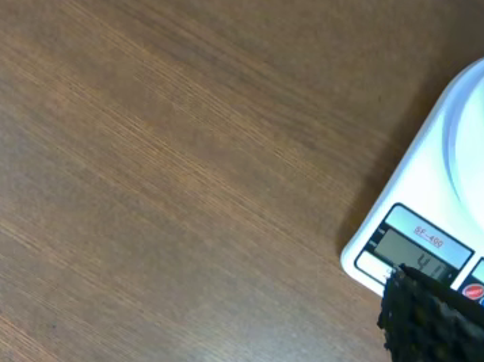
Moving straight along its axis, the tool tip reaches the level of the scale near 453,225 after 0.177 m.
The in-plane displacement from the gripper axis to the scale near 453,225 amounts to 0.187 m to the right and 0.122 m down.
